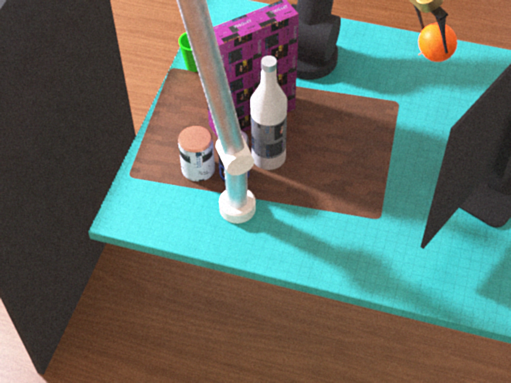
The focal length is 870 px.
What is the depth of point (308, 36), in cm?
201.9
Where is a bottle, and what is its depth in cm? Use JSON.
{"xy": [268, 119], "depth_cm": 180.2}
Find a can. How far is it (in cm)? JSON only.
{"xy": [196, 153], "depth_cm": 183.8}
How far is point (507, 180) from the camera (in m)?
1.900
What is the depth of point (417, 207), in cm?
187.2
